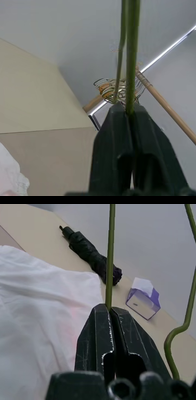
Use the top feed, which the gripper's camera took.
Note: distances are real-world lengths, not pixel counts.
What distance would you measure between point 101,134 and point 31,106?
430mm

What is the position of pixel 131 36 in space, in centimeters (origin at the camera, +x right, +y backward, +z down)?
(1.3, -6.3, -2.4)

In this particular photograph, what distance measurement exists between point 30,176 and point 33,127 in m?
0.131

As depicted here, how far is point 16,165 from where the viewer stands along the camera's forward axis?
0.937 feet

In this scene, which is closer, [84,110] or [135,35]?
[135,35]

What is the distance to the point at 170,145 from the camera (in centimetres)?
6.4

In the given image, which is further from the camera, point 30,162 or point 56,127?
point 56,127

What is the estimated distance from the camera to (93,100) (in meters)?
0.808

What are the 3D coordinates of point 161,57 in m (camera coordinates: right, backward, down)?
(0.502, -1.232, -0.320)

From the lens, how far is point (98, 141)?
0.221ft

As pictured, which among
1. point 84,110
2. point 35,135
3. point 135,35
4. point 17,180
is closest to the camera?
point 135,35

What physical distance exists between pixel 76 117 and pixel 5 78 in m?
0.305

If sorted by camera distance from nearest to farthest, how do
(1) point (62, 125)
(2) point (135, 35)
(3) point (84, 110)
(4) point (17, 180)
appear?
1. (2) point (135, 35)
2. (4) point (17, 180)
3. (1) point (62, 125)
4. (3) point (84, 110)

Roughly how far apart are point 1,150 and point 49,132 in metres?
0.159

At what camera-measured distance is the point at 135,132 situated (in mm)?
68

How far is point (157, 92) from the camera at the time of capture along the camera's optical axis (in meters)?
0.737

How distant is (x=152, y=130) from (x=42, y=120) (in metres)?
0.423

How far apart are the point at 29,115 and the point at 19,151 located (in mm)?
123

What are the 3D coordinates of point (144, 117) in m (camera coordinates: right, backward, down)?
(0.021, -0.072, 0.009)

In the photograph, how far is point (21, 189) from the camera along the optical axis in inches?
10.13

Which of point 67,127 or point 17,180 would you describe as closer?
point 17,180

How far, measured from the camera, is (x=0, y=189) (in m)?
0.227

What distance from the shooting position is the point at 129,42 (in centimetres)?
6.5
